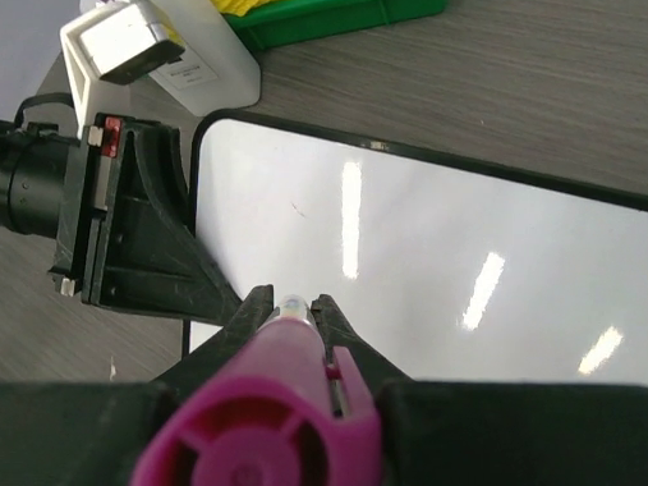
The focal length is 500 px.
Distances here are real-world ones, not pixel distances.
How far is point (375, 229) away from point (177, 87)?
0.290m

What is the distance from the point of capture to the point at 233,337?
0.105 metres

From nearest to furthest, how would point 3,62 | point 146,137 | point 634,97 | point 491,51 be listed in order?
point 146,137 < point 634,97 < point 491,51 < point 3,62

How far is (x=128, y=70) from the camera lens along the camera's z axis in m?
0.249

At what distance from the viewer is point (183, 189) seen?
11.76 inches

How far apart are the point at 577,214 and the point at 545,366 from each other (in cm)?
6.5

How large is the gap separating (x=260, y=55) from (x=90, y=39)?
27.4 centimetres

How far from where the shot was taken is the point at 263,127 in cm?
25.0

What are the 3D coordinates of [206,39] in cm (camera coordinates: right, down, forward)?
(-9.5, -16.4, 39.9)

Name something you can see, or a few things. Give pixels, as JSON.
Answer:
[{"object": "magenta marker", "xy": [266, 443]}]

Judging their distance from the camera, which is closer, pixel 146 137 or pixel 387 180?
pixel 387 180

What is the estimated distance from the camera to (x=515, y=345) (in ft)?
0.709

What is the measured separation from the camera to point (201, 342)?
0.301m

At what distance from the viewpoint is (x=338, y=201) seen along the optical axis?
0.241 meters

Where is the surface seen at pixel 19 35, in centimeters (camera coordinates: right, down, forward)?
(-38.0, -26.0, 60.3)

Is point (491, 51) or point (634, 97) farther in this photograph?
point (491, 51)

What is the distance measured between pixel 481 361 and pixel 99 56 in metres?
0.231

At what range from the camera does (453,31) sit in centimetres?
43.2
